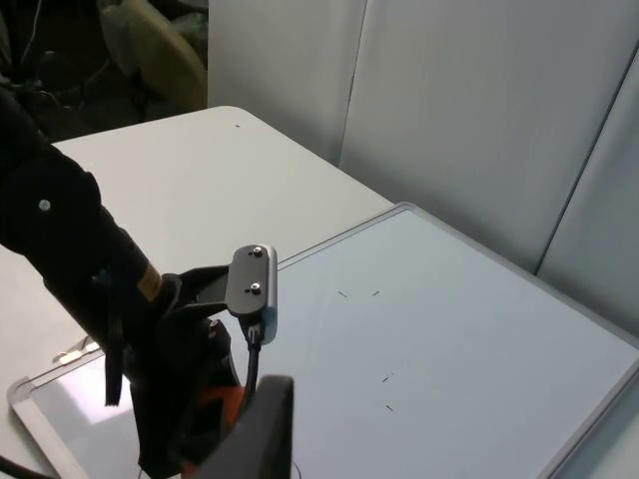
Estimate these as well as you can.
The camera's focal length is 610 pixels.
Which is the more faraway one, pixel (x=578, y=213) or pixel (x=309, y=93)?
Pixel (x=309, y=93).
Pixel (x=161, y=194) from pixel (x=531, y=328), distance? A rough figure will do.
52 centimetres.
Answer this for the image: pixel (x=531, y=328) closer to the camera than pixel (x=134, y=126)?
Yes.
how far is pixel (x=173, y=254) from pixel (x=488, y=303) in real life
A rough figure will do.
40 centimetres.
Looking at this photo, what's the depth of pixel (x=161, y=194)? A rough figure will do.
86 centimetres.
what's the real distance pixel (x=134, y=126) to pixel (x=309, y=93)
A rough figure will do.
30 centimetres.
